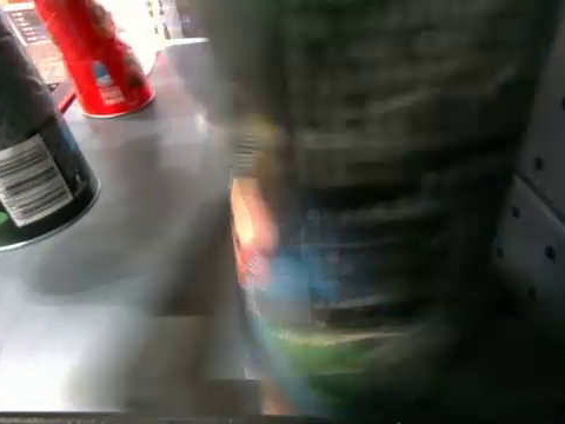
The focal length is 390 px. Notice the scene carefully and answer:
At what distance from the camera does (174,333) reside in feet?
0.623

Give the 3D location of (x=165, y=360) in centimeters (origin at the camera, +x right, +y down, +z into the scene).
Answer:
(-5.3, 6.8, 17.9)

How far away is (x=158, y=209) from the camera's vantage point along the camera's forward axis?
0.268 meters

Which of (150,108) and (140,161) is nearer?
(140,161)

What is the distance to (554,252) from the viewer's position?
150 mm

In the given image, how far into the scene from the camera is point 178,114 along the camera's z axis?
0.383 m

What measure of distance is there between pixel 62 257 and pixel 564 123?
0.265m

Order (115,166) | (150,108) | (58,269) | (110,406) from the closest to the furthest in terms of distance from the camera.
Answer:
(110,406) → (58,269) → (115,166) → (150,108)

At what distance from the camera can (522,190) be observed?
164 millimetres

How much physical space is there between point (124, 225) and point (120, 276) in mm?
46

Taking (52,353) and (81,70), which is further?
(81,70)

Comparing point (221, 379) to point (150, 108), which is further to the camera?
point (150, 108)

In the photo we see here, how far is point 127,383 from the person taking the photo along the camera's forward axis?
172 mm

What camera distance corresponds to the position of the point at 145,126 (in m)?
0.369

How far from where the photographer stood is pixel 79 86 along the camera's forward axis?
357 millimetres

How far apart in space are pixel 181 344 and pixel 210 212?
0.098 m

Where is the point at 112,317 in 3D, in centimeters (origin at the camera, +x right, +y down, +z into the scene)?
(-8.6, 5.4, 20.1)

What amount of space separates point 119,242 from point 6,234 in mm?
70

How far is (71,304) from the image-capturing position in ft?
0.686

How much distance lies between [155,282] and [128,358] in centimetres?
4.5

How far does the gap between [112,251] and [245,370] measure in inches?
4.66

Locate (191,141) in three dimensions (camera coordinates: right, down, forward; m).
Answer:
(-0.079, -0.061, 0.340)

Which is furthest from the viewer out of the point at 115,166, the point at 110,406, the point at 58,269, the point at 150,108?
the point at 150,108
